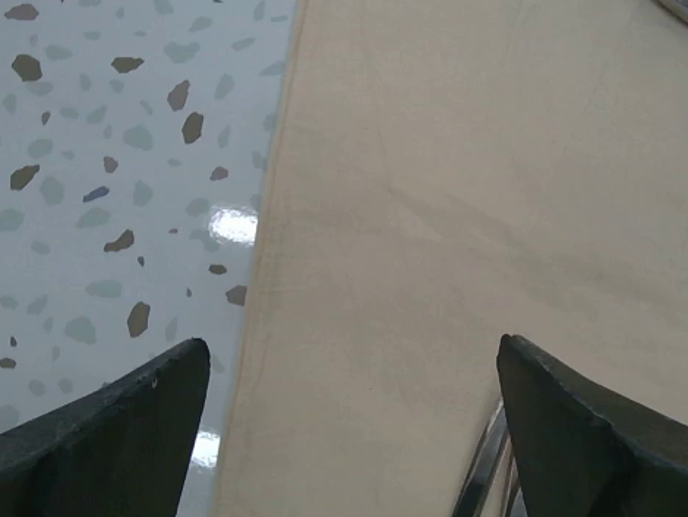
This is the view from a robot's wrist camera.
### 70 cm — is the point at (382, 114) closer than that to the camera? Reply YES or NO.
YES

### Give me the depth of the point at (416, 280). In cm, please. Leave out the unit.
32.9

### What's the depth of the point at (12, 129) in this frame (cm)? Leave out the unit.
36.1

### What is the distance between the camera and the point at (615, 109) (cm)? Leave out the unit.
33.8

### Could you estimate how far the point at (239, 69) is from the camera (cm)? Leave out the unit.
35.9

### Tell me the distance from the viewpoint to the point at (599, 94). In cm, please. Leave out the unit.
34.0

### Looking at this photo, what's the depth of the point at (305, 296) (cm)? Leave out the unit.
33.1

